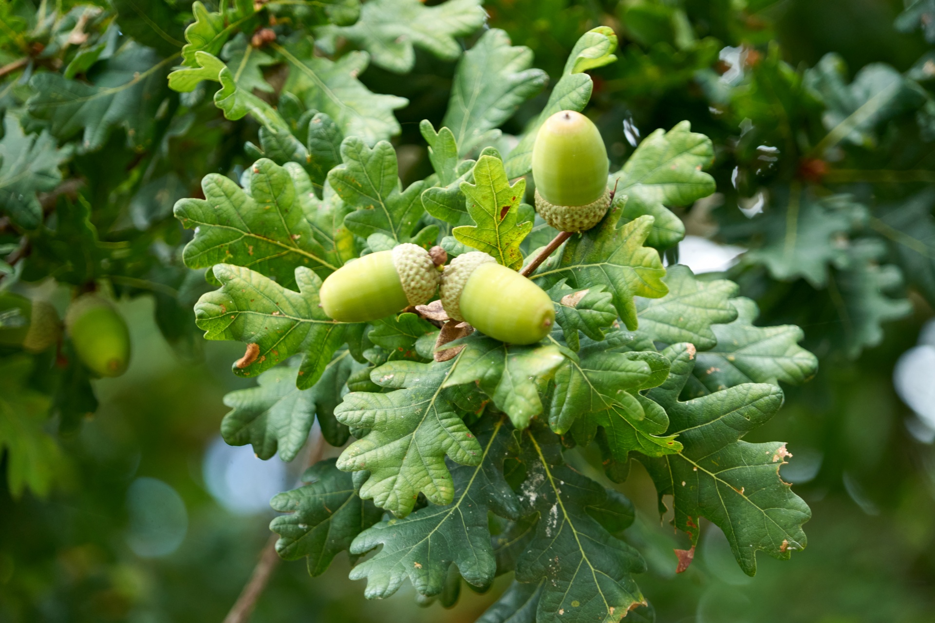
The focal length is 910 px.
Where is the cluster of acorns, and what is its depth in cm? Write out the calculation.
Pixel: (478, 270)
Endpoints: (340, 321), (607, 169)
Size in the image = sqrt((607 - 340)^2 + (321 - 169)^2) = 307 px
Real size: about 7.5 cm
Distance from the camera = focal length * real size / size in the image = 910 * 7.5 / 307 = 22.2 cm
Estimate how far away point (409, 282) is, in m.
0.226
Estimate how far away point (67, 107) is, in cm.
32.0
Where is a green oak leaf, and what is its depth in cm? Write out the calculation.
Pixel: (726, 467)
Endpoints: (668, 347), (775, 556)
Size in the image = sqrt((775 - 668)^2 + (556 - 347)^2) = 235 px
Real size: about 6.4 cm
Distance from the camera = focal length * real size / size in the image = 910 * 6.4 / 235 = 24.8 cm
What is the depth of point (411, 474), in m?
0.229
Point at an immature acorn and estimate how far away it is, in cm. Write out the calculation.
Pixel: (570, 172)
Endpoints: (566, 110), (575, 230)
Size in the image = sqrt((575 - 566)^2 + (230 - 110)^2) = 120 px
Real size: about 2.9 cm
Distance from the camera = focal length * real size / size in the image = 910 * 2.9 / 120 = 22.0 cm
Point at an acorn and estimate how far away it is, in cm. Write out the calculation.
Pixel: (380, 284)
Endpoints: (322, 303), (443, 262)
Size in the image = sqrt((443 - 322)^2 + (303 - 262)^2) = 128 px
Real size: about 3.2 cm
Distance from the camera = focal length * real size / size in the image = 910 * 3.2 / 128 = 22.8 cm
